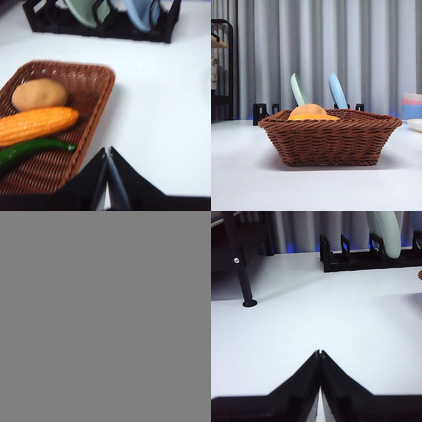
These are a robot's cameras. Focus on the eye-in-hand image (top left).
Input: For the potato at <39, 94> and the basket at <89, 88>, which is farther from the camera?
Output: The basket.
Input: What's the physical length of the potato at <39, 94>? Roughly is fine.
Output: 9 cm.
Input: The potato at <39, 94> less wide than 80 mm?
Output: Yes.
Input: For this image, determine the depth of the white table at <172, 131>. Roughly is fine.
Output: 37 cm.
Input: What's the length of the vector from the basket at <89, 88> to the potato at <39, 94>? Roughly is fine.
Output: 10 cm.
